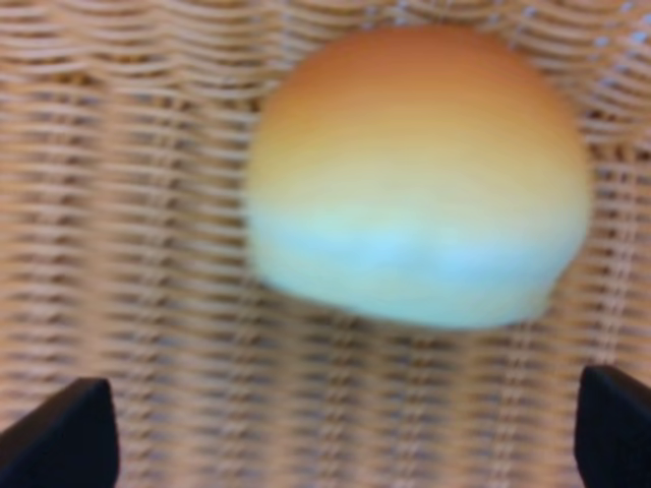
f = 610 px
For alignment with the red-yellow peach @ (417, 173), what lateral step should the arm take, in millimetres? Right: 13 mm
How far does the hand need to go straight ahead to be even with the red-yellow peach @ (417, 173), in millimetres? ~12 mm
